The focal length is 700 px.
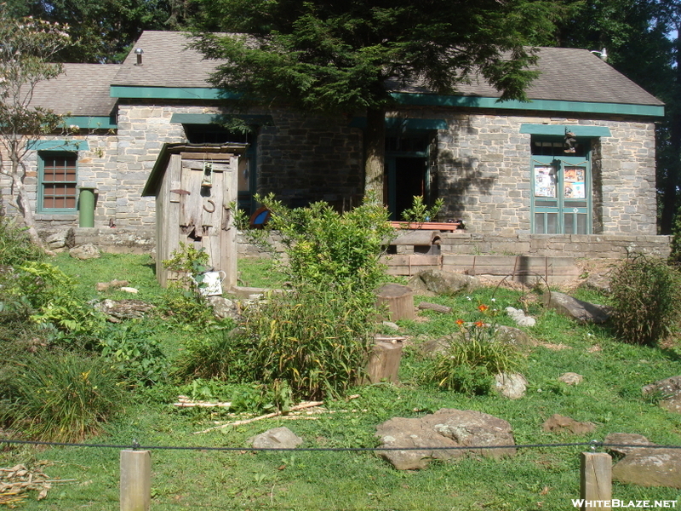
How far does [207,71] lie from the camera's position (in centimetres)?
1738

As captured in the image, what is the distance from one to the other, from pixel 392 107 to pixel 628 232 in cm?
683

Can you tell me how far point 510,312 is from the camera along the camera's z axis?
9.63 m

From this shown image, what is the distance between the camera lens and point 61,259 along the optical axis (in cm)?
1266

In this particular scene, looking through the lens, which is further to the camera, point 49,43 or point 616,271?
point 49,43

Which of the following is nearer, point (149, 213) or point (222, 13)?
point (222, 13)

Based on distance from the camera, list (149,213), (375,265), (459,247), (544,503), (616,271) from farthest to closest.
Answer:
(149,213) > (459,247) > (616,271) > (375,265) > (544,503)

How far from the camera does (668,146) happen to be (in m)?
26.3

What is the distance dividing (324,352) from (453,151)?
39.4 ft

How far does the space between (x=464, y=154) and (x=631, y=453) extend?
12.9m

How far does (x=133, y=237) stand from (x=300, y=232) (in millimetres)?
7589

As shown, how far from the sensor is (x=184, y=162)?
33.8ft

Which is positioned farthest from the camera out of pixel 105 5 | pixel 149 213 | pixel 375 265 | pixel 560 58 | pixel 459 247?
pixel 105 5

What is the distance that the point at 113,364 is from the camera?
19.8 feet

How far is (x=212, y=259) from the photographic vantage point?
1015cm

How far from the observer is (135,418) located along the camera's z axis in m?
5.71

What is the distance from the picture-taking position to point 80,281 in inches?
406

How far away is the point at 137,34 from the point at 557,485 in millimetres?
26698

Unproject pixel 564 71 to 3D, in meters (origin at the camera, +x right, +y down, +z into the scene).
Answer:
(6.21, -5.10, 19.48)

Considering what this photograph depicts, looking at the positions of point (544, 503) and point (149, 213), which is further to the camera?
point (149, 213)

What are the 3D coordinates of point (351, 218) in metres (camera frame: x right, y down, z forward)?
(0.11, -0.39, 7.32)

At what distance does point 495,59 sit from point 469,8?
1547mm

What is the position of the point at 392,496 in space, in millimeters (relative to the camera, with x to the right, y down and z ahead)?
(338, 1580, 4625)
